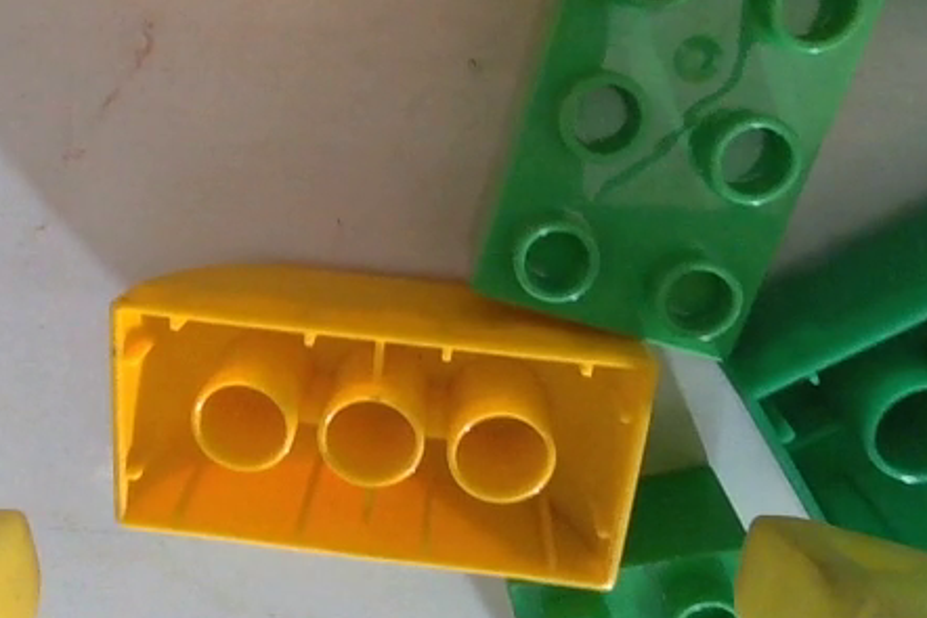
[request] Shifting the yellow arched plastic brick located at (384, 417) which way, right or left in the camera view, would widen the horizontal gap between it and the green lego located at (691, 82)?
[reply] Left
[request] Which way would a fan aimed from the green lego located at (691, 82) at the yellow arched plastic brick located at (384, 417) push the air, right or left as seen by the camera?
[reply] Left
